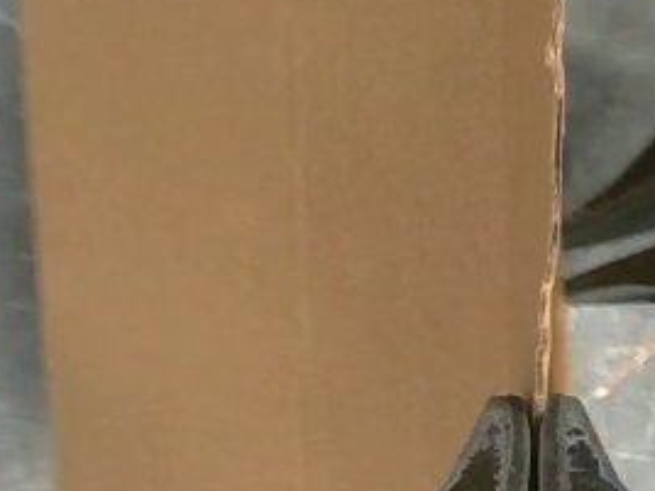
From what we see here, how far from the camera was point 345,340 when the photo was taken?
0.587ft

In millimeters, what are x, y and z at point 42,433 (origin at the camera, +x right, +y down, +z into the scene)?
(-77, 52, 313)

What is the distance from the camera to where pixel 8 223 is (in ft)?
1.012

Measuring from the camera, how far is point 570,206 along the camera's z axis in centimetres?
33.0

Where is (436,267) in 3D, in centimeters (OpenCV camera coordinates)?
(1.7, 0.3, 15.8)

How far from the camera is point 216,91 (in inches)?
8.06

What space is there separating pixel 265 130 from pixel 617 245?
0.149m

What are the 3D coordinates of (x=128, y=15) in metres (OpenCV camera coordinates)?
(-0.039, -0.046, 0.229)

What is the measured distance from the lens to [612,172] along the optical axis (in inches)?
13.01

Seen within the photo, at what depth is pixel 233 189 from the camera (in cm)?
20.4

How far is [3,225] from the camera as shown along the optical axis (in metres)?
0.308

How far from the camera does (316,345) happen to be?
0.186 metres

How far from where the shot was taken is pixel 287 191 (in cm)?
18.9
